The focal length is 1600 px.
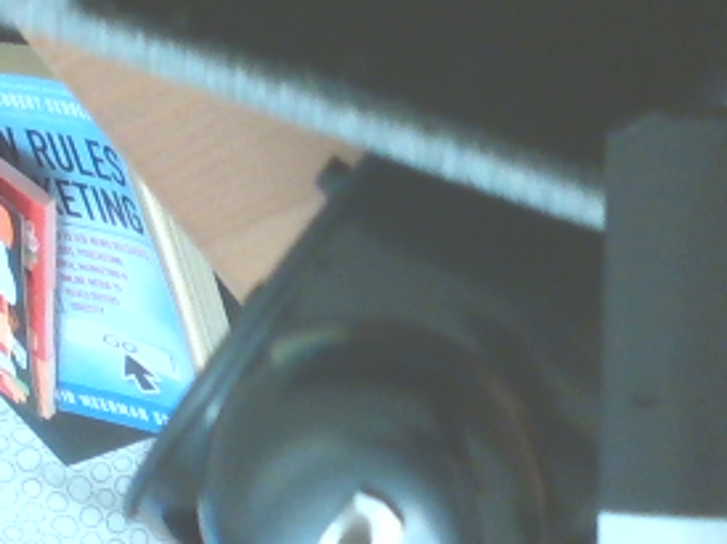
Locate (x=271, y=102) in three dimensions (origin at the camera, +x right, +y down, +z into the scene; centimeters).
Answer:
(-1.0, -1.8, 17.4)

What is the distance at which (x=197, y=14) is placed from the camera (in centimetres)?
17.2

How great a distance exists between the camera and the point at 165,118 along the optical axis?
0.966 ft

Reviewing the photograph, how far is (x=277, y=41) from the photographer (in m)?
0.174

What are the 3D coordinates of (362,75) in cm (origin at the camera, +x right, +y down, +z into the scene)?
(0.0, -2.1, 17.6)

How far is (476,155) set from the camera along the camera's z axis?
0.177 m

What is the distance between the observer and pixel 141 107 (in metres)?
0.295

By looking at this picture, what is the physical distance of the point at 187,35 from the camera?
17.0 cm

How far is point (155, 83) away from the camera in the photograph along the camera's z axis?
11.40 inches

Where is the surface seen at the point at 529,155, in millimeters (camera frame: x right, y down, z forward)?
(18, -13, 179)

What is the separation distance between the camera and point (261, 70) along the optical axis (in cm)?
17.2

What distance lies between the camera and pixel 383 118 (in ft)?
0.572
